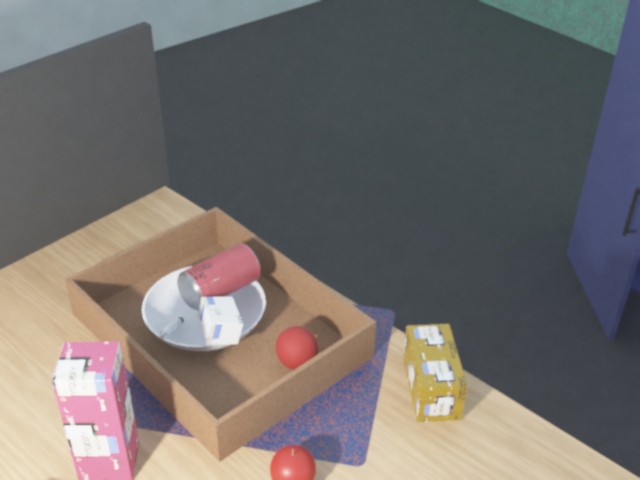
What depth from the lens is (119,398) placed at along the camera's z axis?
3.387 feet

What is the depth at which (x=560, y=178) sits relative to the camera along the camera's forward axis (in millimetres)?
3005

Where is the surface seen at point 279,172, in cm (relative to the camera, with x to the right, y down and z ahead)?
(-14.7, -24.5, 301.5)

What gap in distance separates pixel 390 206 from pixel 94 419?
1.927 meters

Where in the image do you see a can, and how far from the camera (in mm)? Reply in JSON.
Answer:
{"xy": [219, 275], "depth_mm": 1283}

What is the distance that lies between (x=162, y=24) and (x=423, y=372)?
2.974 m

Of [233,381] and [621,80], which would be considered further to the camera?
[621,80]

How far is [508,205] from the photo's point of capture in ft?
9.405

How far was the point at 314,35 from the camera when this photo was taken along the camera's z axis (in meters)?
3.968

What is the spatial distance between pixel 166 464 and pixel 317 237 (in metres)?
1.621

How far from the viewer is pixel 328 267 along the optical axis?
8.492ft

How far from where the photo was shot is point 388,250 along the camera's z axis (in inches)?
104.72

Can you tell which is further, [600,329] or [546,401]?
[600,329]

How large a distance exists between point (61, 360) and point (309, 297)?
0.457 meters

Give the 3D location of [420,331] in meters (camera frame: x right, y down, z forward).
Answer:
(0.150, 0.137, 1.238)

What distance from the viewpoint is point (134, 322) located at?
1.348 m

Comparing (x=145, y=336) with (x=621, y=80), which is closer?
(x=145, y=336)

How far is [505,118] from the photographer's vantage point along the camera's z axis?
335.1 cm
